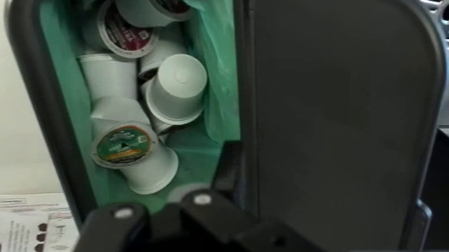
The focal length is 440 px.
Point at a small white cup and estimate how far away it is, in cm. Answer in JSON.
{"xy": [110, 71], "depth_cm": 35.3}
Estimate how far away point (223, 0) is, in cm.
24.9
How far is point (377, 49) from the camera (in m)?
0.18
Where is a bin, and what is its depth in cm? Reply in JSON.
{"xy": [329, 117], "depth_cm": 21.6}
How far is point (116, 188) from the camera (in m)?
0.36
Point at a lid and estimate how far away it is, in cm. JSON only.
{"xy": [348, 75], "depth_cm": 19.7}
